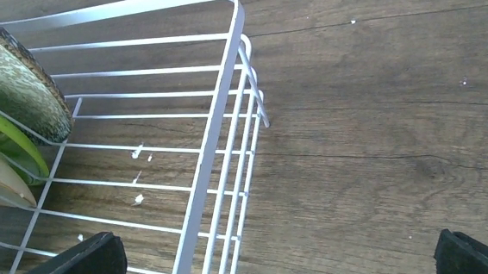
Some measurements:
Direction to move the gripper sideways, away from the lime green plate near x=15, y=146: right.
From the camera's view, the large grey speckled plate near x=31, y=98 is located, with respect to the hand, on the left.
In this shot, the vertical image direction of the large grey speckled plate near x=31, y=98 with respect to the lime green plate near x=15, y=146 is up.
